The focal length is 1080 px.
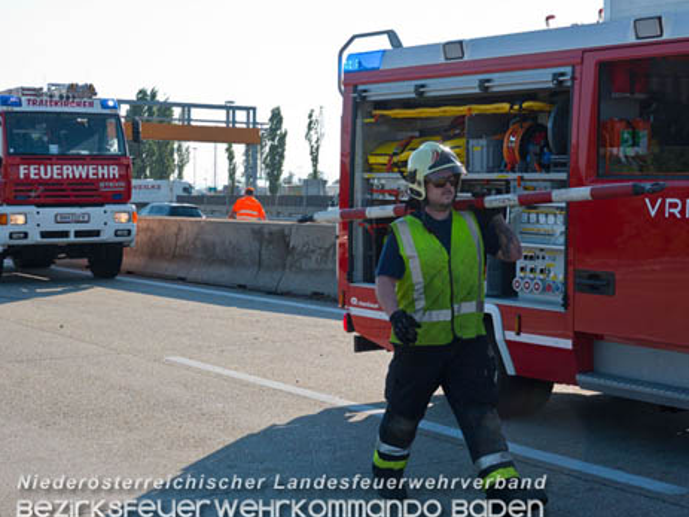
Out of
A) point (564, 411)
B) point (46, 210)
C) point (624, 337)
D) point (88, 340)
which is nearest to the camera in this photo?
point (624, 337)

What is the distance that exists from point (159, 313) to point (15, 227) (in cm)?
445

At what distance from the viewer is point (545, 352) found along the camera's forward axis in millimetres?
6891

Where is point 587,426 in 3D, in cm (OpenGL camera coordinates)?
(162, -112, -723)

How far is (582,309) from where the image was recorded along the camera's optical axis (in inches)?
261

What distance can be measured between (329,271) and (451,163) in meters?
9.68

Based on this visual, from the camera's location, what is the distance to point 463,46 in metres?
7.48

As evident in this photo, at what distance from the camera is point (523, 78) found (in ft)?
23.1

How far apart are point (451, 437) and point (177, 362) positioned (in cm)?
349

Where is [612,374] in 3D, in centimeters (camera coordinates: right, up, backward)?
(166, -72, -669)

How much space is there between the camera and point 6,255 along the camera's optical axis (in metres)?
17.1

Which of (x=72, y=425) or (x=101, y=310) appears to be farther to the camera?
(x=101, y=310)

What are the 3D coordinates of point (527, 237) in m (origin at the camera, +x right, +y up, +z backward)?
(1.21, 0.14, -7.11)

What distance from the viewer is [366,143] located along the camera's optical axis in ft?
27.7

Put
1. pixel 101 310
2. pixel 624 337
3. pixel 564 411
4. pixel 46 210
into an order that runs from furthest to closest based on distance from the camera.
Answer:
pixel 46 210 → pixel 101 310 → pixel 564 411 → pixel 624 337

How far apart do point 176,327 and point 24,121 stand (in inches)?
249

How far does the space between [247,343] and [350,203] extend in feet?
9.60

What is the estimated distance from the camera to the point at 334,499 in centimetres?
557

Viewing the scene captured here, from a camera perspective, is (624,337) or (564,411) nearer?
(624,337)

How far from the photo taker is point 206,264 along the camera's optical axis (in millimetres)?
17906

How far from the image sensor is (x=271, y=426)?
23.6ft

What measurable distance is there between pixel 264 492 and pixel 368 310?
105 inches

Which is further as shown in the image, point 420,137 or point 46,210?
point 46,210
